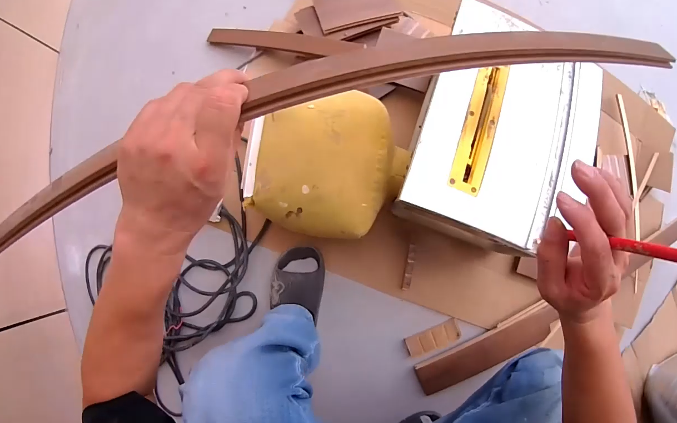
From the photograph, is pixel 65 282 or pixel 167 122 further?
pixel 65 282

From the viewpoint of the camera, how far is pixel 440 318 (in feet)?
2.35

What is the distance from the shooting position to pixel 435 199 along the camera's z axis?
18.46 inches

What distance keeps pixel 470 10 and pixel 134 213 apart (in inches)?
22.74

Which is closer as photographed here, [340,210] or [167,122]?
[167,122]

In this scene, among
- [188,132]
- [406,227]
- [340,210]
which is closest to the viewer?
[188,132]

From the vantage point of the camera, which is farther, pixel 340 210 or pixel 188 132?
pixel 340 210

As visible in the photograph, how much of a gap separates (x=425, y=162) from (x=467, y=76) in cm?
16.3

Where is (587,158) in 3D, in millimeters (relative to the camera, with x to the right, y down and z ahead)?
(408, -106, 460)

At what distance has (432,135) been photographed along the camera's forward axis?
18.76 inches

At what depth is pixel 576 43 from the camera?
0.24 meters

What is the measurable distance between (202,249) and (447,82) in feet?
2.02

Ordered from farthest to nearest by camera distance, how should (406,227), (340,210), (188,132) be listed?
(406,227) → (340,210) → (188,132)

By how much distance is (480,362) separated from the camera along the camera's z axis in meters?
0.71

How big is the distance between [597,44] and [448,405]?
0.79m

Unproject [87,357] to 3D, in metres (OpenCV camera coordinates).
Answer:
(-0.251, 0.130, 0.248)

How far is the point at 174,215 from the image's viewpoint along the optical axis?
22.4cm

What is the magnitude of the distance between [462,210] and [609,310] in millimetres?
253

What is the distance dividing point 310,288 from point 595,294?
1.883ft

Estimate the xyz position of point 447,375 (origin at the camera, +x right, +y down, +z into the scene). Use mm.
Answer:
(254, 374, 704)

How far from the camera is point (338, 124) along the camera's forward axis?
1.627ft

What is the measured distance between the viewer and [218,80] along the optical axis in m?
0.21

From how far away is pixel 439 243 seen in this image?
2.403 feet
